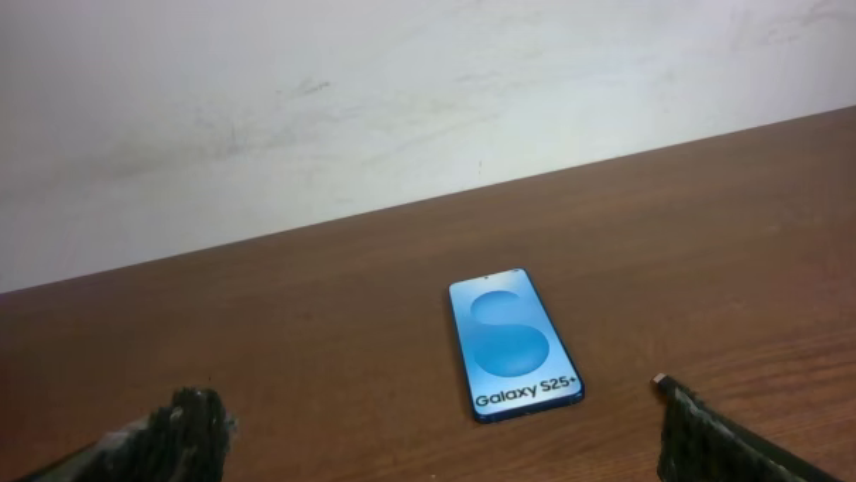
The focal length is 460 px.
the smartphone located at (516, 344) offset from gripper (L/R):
right by 0.048 m
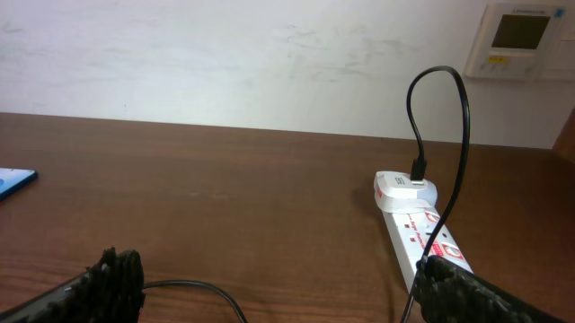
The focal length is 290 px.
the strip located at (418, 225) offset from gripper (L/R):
right by 0.155 m
